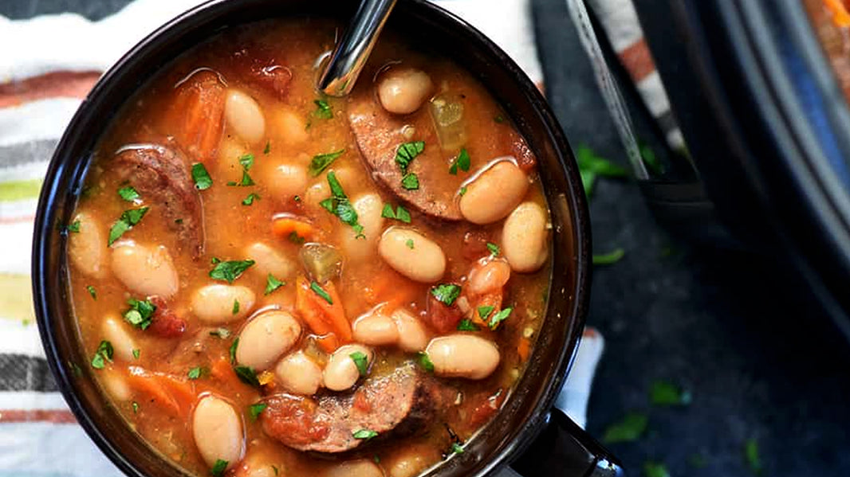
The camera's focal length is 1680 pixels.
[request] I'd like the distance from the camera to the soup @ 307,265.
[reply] 36 centimeters.
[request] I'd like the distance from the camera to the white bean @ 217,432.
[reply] 35 centimeters.
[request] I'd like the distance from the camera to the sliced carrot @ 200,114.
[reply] 35 centimeters.
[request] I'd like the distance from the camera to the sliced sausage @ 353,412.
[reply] 36 centimeters.
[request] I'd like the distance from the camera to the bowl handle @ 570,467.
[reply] 35 centimeters.
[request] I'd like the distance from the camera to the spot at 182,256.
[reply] 35 centimeters.
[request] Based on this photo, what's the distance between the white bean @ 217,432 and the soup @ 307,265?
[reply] 4 centimeters.
